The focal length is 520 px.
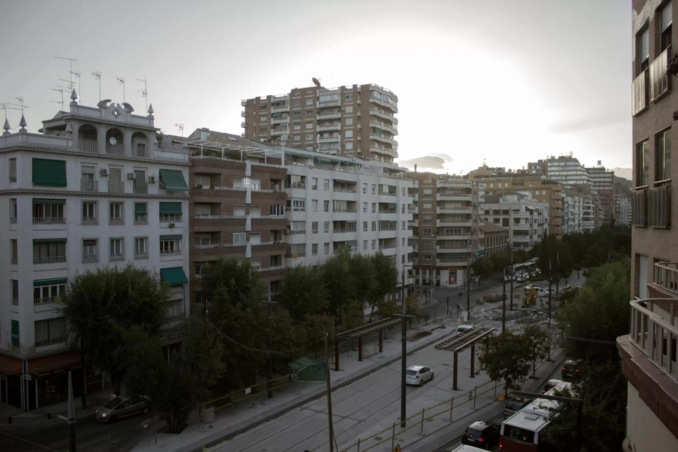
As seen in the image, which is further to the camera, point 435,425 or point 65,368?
point 65,368

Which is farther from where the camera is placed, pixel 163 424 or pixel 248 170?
pixel 248 170

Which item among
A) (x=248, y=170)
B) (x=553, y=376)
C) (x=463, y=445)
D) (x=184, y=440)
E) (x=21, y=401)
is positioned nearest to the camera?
(x=463, y=445)

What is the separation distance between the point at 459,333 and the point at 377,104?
46260 millimetres

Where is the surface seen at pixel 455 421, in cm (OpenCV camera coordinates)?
(599, 1006, 2705)

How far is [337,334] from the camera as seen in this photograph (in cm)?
3466

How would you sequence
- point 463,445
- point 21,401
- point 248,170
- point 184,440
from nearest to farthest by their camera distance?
point 463,445 → point 184,440 → point 21,401 → point 248,170

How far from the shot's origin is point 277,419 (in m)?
27.6

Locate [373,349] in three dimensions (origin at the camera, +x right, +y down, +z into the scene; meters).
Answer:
(2.76, 9.85, 42.00)

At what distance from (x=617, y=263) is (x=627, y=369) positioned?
1498 inches

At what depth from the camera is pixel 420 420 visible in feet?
87.9

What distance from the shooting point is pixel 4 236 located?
31.3 m

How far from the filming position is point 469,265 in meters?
72.2

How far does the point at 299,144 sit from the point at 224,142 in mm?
30692

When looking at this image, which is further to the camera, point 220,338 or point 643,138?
point 220,338

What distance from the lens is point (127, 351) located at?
25.8 meters

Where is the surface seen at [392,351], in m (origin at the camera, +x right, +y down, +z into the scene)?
(4.35, 10.11, 42.34)

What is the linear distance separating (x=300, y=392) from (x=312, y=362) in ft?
6.57

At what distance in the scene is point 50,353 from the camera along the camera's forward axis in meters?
30.8

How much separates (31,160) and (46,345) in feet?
35.7

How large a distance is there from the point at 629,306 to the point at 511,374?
813 cm

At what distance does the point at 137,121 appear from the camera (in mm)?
35875

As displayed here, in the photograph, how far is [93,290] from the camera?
2931 cm
